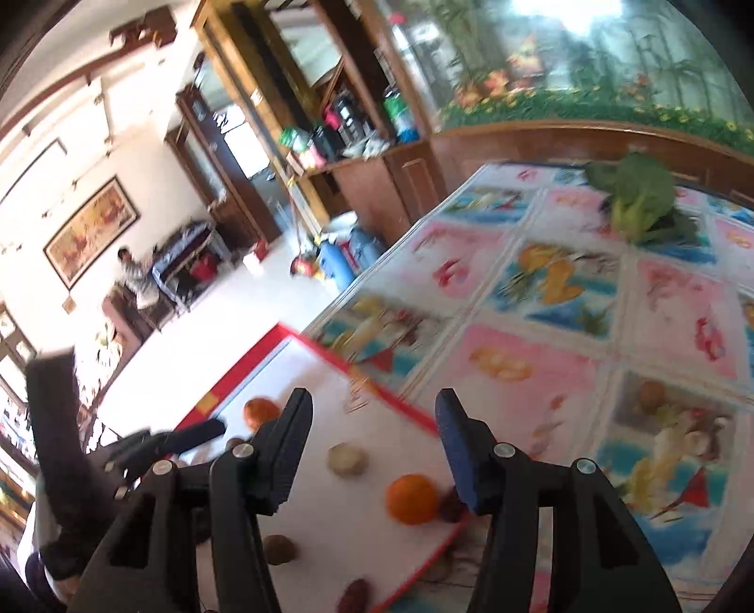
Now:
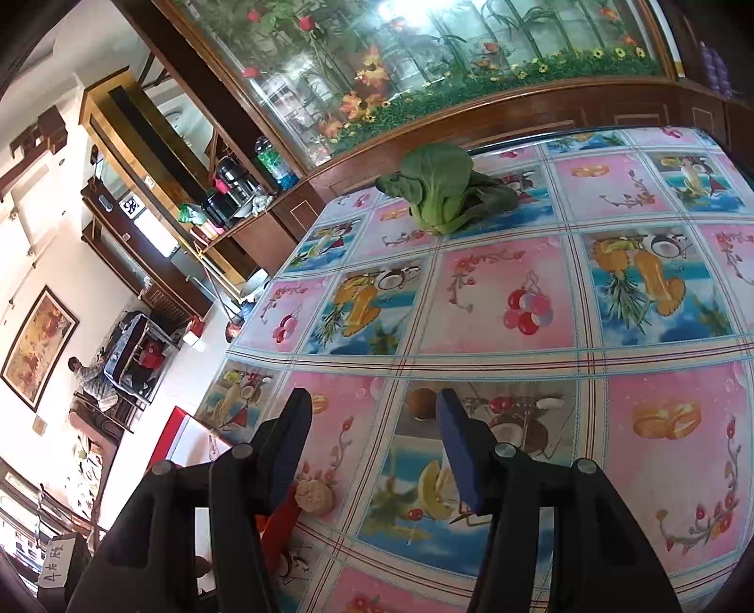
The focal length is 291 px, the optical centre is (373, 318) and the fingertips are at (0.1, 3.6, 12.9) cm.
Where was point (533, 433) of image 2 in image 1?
[713, 444]
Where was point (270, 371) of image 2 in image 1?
[434, 316]
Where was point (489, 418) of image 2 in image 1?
[688, 424]
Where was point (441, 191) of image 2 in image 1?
[646, 201]
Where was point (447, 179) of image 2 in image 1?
[657, 194]
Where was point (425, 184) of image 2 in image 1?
[639, 189]
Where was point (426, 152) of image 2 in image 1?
[642, 159]
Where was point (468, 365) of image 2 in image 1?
[673, 371]
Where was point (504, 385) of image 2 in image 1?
[701, 398]
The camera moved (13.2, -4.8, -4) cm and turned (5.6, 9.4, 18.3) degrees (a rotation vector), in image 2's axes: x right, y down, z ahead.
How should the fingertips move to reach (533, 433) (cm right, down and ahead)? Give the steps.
Same point in image 1: (713, 444)
Lens distortion: too large to triangulate
Depth by eye: about 14.1 cm
Right of the camera: about 9.2 cm
Down from the camera: about 6.6 cm
From the fingertips = (right, down, depth) - fingertips = (9.2, 6.6, 14.1) - (0.1, 3.6, 12.9) = (9.1, 3.0, 1.2) cm
Between the fingers? no
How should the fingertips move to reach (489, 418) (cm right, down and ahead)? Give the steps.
Same point in image 1: (688, 424)
Lens distortion: too large to triangulate
Depth by eye: about 16.2 cm
Right of the camera: about 7.1 cm
Down from the camera: about 6.2 cm
From the fingertips = (right, down, depth) - fingertips = (7.1, 6.2, 16.2) - (0.1, 3.6, 12.9) = (7.0, 2.6, 3.3) cm
Between the fingers? no
